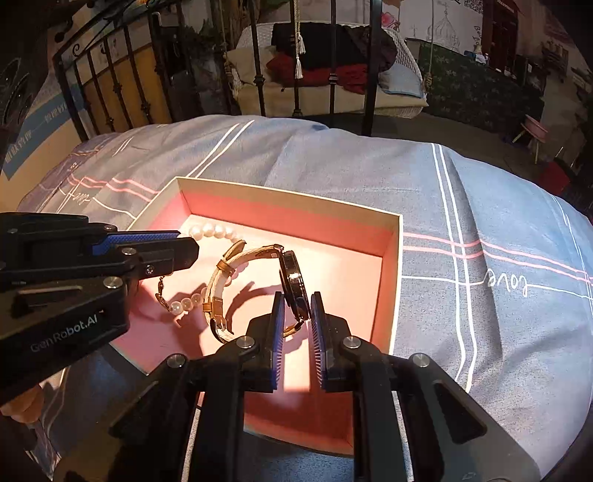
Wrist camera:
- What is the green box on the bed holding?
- The box is pink, not green; it holds a watch and a pearl bracelet.
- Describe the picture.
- Black robotic grippers reach into an open pink box holding a wristwatch and a string of pearly beads, on a bed with a blue-grey patterned cover.
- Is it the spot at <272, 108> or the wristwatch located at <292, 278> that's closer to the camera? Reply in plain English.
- Looks like the wristwatch located at <292, 278>.
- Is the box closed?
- No, the box is open.
